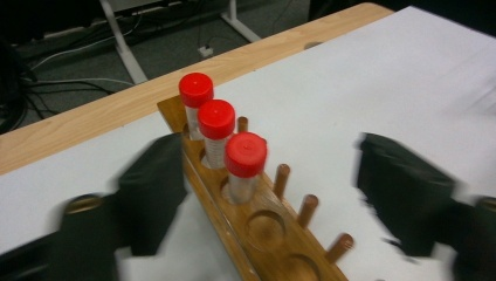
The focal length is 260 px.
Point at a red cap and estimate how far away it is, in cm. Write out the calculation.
Position in the image: (245, 155)
Edges: (246, 132), (246, 177)
Span in the image = 177 - 132 = 45 px
Physical span ≈ 2.2 cm
Depth = focal length × physical span / span in the image = 260 × 2.2 / 45 = 12.7 cm
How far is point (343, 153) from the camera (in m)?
0.284
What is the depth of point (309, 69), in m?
0.386
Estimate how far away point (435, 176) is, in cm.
6.4
